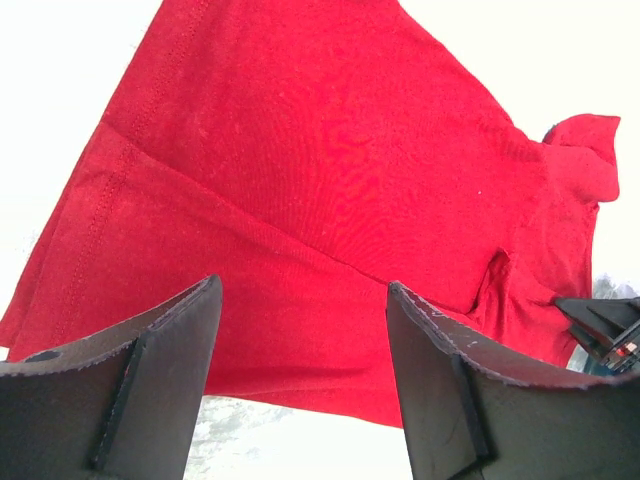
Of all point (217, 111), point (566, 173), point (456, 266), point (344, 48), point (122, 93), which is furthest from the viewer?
point (566, 173)

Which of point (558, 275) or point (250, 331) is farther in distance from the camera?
point (558, 275)

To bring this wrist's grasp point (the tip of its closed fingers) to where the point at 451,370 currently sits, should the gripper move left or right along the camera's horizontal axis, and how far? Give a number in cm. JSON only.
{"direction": "right", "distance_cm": 3.2}

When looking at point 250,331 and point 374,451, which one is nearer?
point 250,331

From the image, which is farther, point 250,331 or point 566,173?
point 566,173

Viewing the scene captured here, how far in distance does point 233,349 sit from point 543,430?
10.41 inches

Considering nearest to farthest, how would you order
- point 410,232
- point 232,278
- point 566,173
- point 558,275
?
point 232,278 → point 410,232 → point 566,173 → point 558,275

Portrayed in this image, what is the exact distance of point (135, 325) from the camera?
0.10 meters

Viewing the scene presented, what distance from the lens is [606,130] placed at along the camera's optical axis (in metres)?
0.51

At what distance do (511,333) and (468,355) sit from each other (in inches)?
17.84

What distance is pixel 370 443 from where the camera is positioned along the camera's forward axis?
0.38 metres

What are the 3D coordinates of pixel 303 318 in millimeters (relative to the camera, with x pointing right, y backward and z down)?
(-12, -320, 62)

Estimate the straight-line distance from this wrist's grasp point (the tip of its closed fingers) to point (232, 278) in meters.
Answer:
0.15

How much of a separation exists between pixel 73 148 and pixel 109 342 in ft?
0.62

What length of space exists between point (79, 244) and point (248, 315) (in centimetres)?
12.3

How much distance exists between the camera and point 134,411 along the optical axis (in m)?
0.08

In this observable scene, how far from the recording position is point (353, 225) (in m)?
0.34

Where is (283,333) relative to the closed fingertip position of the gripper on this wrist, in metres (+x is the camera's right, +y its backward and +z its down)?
(-0.022, -0.163, 0.055)

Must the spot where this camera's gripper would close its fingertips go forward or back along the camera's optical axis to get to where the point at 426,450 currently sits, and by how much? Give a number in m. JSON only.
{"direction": "back", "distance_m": 0.054}

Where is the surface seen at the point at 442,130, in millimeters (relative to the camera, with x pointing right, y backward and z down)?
(120, -377, -108)

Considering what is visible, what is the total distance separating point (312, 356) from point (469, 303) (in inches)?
8.01

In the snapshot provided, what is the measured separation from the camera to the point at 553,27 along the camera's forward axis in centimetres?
45.3

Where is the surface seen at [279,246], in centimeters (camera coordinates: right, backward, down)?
(-3.0, -29.9, 0.3)

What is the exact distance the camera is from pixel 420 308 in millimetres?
113

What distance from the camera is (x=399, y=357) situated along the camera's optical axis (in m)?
0.13

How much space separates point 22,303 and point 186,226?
0.10 m

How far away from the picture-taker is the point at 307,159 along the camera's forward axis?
11.98 inches
